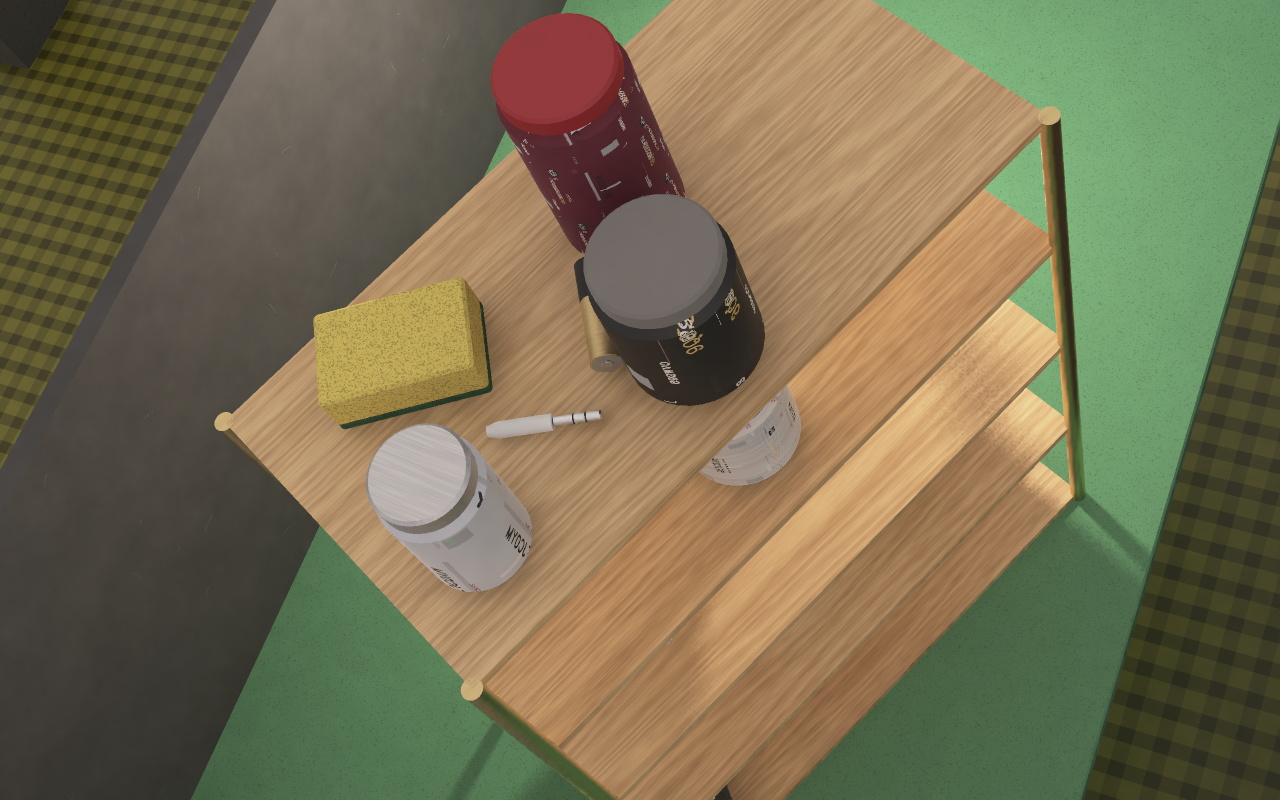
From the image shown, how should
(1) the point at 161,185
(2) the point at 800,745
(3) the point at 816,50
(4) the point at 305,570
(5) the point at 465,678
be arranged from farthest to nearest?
(4) the point at 305,570 → (2) the point at 800,745 → (1) the point at 161,185 → (3) the point at 816,50 → (5) the point at 465,678

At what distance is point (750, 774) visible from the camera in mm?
1494

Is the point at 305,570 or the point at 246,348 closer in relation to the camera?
the point at 246,348

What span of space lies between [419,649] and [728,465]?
63.7 centimetres

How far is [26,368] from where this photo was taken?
293.9 cm

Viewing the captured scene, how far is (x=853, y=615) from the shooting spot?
137.8cm

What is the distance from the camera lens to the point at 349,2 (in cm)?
155.5

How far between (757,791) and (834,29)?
2.301 feet

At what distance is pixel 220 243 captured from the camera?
146.8cm

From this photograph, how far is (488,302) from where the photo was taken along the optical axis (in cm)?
106.1

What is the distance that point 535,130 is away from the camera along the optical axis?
0.927 metres

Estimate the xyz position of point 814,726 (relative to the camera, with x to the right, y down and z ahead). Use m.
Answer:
(0.152, 0.285, 1.498)

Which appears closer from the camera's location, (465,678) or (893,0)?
(465,678)

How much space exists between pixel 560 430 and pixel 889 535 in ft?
1.552

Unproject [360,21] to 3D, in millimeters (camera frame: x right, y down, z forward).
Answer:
(-257, -348, 1578)

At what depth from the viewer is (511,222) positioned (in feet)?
3.550

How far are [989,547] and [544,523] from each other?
2.155 ft
